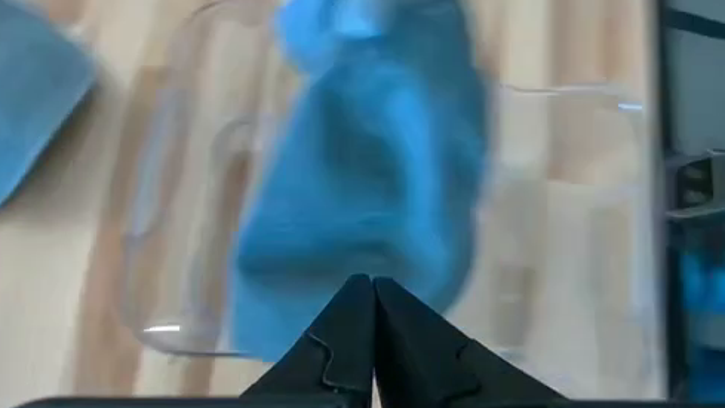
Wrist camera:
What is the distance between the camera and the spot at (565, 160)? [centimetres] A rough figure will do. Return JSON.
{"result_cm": 38}
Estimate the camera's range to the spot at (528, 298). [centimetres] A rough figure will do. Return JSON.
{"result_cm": 35}
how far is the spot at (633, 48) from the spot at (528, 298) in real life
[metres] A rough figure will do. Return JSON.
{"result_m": 0.24}
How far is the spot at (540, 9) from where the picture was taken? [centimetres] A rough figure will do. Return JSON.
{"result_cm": 41}
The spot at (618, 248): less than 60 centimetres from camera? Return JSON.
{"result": true}
